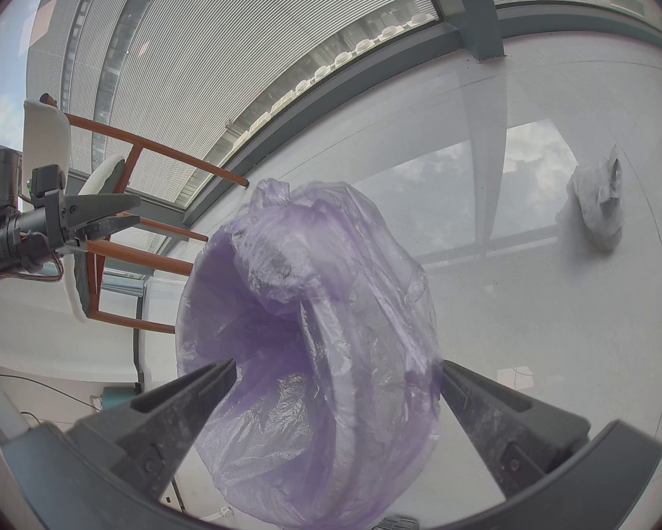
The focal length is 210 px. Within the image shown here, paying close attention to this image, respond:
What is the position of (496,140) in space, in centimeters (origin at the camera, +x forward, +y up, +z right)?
(23.2, 19.0, 25.3)

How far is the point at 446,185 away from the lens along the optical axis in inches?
10.90

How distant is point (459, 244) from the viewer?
10.11 inches

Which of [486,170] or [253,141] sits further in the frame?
[253,141]

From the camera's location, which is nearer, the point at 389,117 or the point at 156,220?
the point at 389,117

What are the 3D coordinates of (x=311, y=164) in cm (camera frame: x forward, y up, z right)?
(47.7, 24.7, -4.8)

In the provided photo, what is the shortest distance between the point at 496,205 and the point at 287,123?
21.86 inches

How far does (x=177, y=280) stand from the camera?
3.578 ft

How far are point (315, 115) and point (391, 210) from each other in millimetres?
383

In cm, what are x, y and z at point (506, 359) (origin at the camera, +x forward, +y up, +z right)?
(19.4, -11.8, 21.9)

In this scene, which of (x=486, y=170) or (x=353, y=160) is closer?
(x=486, y=170)

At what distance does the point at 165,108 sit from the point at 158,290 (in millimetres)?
1642

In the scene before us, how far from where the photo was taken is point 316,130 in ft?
1.62

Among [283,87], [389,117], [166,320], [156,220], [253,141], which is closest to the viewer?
[389,117]

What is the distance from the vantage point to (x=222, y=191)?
0.79 meters

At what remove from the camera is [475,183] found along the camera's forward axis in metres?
0.25

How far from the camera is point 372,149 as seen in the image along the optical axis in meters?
0.37

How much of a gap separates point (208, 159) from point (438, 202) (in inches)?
33.72

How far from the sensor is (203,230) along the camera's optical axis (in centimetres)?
87.9

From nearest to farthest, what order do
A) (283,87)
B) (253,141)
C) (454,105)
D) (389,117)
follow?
(454,105), (389,117), (283,87), (253,141)

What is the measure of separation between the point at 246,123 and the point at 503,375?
877 mm

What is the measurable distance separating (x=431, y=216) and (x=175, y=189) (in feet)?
3.77

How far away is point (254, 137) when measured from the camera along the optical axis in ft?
2.07
